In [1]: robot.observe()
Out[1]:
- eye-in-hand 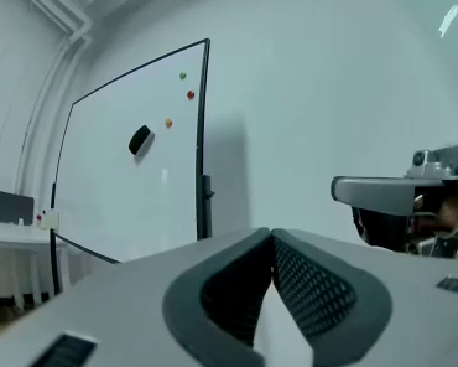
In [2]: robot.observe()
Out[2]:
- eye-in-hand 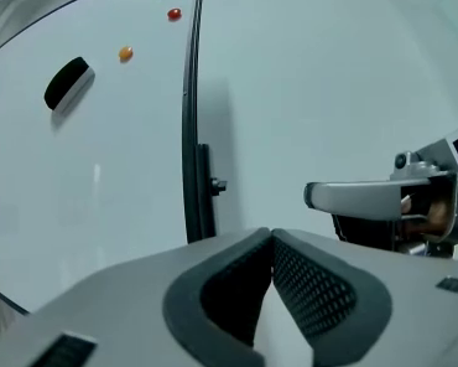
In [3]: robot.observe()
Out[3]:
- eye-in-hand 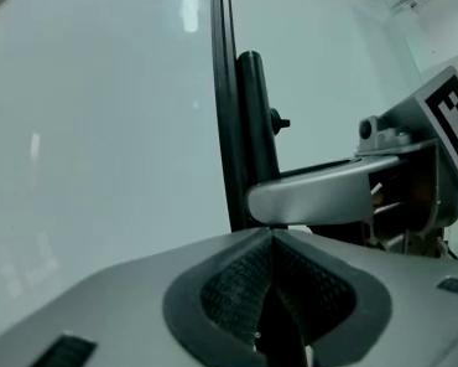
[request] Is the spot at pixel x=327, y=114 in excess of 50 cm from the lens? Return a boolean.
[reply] true
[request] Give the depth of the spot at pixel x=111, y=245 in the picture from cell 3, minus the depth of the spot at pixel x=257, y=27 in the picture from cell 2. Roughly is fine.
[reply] -16 cm
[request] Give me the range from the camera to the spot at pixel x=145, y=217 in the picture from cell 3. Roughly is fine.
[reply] 48 cm
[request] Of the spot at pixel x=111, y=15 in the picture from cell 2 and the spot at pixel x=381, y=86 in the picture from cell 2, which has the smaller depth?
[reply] the spot at pixel x=111, y=15 in the picture from cell 2
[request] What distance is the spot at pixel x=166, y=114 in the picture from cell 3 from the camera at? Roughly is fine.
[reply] 49 cm
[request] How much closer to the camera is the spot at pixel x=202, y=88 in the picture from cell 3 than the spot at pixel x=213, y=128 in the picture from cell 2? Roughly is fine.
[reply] 8 cm
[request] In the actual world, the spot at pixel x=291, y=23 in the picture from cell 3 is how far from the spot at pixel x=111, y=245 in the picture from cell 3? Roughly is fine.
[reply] 105 cm
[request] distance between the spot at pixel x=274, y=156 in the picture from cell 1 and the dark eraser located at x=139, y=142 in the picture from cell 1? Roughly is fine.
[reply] 55 cm
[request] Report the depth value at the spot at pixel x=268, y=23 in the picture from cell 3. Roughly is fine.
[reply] 58 cm
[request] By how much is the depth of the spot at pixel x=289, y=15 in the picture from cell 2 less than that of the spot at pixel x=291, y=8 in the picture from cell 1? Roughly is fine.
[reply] 21 cm
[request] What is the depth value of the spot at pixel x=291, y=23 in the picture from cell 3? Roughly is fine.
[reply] 61 cm
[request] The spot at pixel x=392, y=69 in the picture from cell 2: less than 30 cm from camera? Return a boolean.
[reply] false
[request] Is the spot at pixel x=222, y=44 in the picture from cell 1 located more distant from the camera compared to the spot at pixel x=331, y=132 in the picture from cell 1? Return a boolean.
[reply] true
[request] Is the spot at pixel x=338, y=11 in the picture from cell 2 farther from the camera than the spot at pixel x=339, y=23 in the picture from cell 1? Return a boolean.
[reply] false
